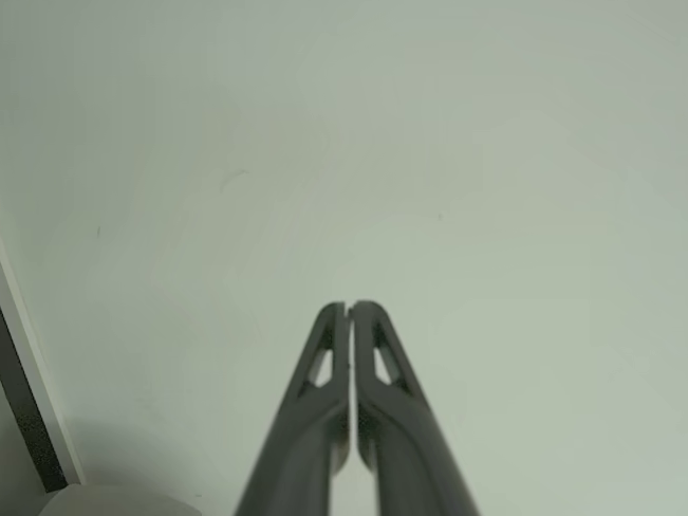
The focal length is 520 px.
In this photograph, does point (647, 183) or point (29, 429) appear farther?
point (29, 429)

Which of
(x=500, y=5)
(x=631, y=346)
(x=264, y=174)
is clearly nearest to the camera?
(x=500, y=5)

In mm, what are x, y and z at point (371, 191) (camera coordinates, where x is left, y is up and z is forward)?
(-31, 78, 610)

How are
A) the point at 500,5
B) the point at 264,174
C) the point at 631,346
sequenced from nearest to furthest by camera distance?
the point at 500,5 < the point at 264,174 < the point at 631,346

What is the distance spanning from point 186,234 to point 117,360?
9.25 inches

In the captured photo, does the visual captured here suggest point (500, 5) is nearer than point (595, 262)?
Yes

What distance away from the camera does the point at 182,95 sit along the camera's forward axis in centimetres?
56.1

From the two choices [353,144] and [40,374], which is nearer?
[353,144]

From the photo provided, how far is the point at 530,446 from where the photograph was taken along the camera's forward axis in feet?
2.600

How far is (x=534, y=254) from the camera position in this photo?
645 mm

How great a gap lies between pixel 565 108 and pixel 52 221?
0.614 m

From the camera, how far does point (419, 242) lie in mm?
639

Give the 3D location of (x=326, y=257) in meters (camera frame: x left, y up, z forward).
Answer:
(0.023, 0.001, 0.649)

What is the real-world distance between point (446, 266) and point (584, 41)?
28.7 cm

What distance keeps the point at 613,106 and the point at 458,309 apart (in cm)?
29.6

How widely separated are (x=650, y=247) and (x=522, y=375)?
238 millimetres

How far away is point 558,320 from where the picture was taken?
2.264 feet

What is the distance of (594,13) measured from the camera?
524 millimetres

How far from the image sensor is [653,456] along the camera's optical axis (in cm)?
79.8

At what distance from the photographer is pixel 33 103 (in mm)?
563

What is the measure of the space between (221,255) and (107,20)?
0.927ft

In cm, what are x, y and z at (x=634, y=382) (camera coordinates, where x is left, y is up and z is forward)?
(-41.5, -17.8, 73.3)

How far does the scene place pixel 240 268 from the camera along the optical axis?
25.81 inches
